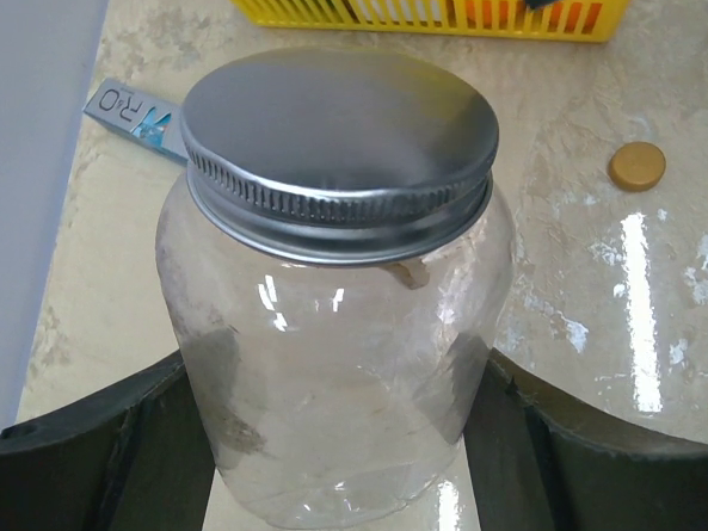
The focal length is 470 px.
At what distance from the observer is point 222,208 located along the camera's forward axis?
67 mm

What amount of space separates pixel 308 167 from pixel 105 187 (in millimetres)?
570

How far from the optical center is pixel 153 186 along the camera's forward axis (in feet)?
1.732

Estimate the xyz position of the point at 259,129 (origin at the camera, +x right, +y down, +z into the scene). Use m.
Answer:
(-0.014, -0.020, 0.070)

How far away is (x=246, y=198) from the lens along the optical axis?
6.3 centimetres

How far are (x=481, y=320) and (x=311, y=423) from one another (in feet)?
0.123

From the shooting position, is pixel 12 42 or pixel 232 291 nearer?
pixel 232 291

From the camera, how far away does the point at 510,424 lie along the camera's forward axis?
9.0 cm

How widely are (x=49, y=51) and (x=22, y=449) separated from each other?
660mm

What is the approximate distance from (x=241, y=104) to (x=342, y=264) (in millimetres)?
32

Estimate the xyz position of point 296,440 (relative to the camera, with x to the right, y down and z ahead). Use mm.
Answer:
(-11, 35, 94)

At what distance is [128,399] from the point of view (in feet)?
0.301

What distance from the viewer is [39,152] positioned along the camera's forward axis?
0.551 metres

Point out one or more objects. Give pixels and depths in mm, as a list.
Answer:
- grey rectangular bar (136, 117): 509 mm
- silver-grey cap (339, 136): 69 mm

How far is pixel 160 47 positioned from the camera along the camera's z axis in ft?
1.910

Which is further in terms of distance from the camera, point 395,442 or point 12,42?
point 12,42

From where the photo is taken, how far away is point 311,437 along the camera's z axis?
9.2 cm
